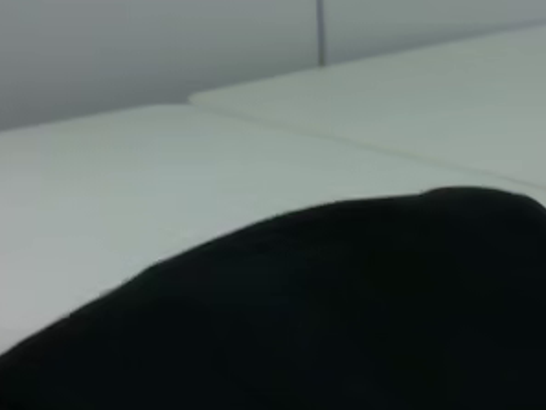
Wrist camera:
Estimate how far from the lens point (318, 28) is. ~103.7 cm.
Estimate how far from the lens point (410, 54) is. ~106.3 cm.
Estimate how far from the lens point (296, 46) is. ~102.9 cm.
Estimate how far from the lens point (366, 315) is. ~44.6 cm.
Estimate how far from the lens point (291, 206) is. ~60.5 cm.
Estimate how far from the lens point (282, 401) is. ~38.4 cm.
